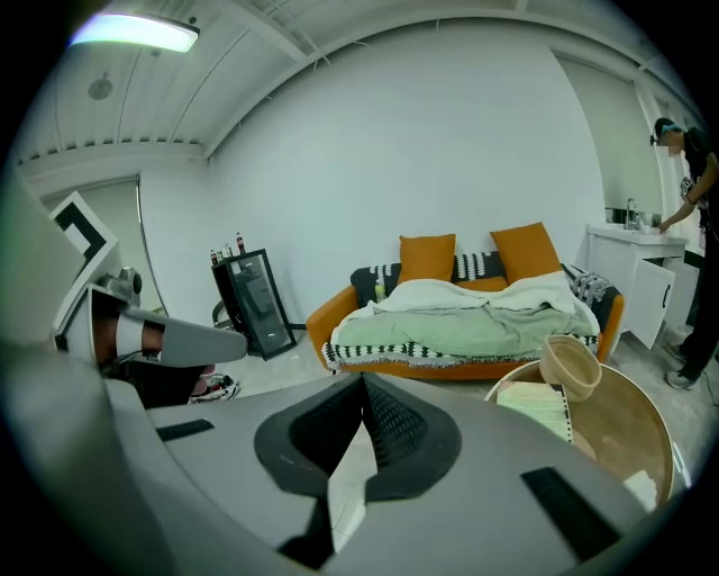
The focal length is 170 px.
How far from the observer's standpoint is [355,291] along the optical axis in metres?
1.365

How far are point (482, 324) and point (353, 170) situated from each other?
1.356m

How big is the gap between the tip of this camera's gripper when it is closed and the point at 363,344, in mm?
794

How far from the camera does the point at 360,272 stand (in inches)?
54.59

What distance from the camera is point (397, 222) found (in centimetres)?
119.7

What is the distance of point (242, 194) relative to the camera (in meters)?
1.671

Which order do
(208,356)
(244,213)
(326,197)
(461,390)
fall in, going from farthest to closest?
(244,213)
(326,197)
(461,390)
(208,356)

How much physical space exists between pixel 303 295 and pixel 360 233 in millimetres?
914

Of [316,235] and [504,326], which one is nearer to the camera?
[504,326]

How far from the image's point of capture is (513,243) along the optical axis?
0.843 m

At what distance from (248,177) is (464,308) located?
2457mm

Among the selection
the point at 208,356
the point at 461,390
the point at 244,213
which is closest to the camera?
the point at 208,356

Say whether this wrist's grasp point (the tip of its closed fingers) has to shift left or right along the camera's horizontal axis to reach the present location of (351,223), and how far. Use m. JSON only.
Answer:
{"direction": "left", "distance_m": 0.080}

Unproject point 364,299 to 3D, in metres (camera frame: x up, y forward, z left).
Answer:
(-0.101, 1.355, -0.022)

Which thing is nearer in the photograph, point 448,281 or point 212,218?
point 448,281

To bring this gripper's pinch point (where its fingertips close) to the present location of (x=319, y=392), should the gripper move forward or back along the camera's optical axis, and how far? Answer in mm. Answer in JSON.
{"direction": "back", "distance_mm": 27}

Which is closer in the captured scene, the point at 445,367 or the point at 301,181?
the point at 445,367

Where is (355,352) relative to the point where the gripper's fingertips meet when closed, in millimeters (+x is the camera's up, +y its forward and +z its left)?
(-294, 762, 26)

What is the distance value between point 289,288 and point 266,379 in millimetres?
967

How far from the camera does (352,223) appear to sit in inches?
52.20

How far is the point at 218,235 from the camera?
81.54 inches

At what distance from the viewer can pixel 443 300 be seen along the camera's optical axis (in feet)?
3.002

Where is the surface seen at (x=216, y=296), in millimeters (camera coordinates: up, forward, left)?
(-134, 2027, 2111)

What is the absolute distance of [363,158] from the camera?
112.4 cm

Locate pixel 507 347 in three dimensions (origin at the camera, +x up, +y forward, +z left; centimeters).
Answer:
(-24.8, 55.7, -60.3)

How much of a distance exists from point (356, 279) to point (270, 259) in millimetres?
1114

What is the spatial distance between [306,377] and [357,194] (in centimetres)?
151.1
